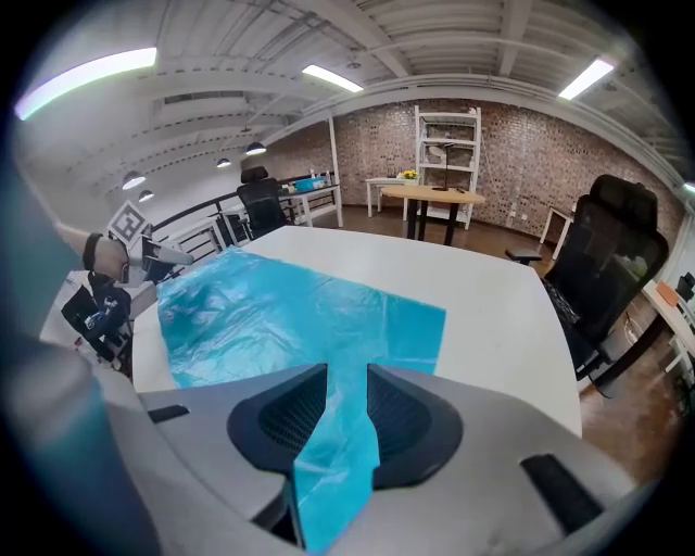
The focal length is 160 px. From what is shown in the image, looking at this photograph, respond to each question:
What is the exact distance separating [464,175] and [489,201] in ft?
2.285

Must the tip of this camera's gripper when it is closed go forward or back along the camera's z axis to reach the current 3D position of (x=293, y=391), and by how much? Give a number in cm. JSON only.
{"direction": "back", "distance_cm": 3.4}

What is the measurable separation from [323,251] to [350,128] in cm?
433.7

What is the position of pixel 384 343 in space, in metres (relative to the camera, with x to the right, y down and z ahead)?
(0.043, 0.079, 0.192)

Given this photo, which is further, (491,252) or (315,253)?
(491,252)

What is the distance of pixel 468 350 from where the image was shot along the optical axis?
0.161m

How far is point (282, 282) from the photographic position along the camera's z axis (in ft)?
1.017

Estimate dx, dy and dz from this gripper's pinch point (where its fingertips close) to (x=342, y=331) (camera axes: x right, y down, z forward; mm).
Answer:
(-3, 16, 106)

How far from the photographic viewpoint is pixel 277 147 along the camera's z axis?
13.712ft

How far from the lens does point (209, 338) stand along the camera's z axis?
0.211 m

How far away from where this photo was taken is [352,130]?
118.52 inches

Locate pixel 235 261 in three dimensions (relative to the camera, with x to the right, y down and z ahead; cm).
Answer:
(-32.7, -5.4, 40.6)

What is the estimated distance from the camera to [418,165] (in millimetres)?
2292

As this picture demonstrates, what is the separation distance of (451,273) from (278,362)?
1.048ft

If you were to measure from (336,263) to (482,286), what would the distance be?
0.946 feet

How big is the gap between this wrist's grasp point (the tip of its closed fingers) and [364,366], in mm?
83

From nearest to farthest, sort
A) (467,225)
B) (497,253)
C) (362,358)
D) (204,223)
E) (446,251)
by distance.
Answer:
(362,358) → (446,251) → (204,223) → (497,253) → (467,225)

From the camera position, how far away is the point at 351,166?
3.547 m

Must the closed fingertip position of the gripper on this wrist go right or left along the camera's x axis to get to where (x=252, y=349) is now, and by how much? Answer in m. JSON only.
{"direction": "left", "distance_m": 0.130}

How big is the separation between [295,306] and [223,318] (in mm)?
140

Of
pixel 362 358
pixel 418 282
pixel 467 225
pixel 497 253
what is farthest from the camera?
pixel 467 225

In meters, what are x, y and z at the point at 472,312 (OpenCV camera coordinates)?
(0.178, 0.046, 0.203)

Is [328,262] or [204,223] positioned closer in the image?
[328,262]

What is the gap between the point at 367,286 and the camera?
278 mm

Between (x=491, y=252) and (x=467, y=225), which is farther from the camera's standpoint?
(x=467, y=225)

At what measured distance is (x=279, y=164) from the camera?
4.531m

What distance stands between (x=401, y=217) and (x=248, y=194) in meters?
2.676
